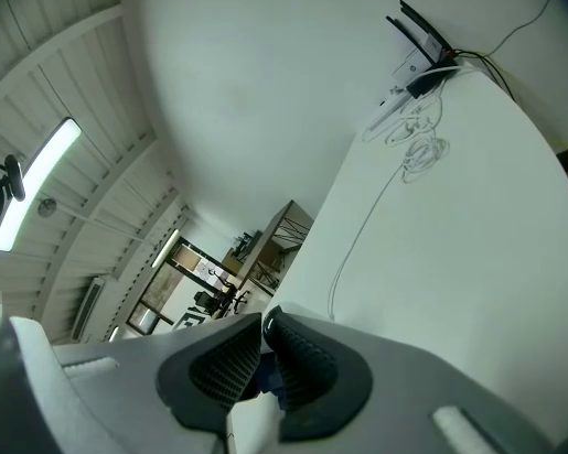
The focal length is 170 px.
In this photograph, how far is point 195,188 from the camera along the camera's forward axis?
2.652 m

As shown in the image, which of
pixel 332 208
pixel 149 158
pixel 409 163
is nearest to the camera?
pixel 409 163

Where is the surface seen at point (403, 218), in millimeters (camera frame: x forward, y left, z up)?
(244, -194, 15)

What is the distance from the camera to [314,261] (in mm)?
434

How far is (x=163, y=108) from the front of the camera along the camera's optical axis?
1237 mm

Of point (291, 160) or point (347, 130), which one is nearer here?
point (347, 130)

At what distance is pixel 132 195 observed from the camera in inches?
83.13

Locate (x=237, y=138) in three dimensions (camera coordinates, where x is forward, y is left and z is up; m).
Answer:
(1.249, 0.368, 0.728)

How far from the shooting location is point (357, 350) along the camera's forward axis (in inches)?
2.26

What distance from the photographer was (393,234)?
0.812 ft

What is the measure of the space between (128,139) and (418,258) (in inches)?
105.58

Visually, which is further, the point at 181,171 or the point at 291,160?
the point at 181,171

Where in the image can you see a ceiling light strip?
(38, 183)

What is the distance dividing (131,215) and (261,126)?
2940 millimetres

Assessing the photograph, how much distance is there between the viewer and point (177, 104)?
1.137m

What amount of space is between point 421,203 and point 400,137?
0.882ft

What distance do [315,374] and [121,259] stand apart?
437.5cm

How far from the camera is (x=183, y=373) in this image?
0.133 feet
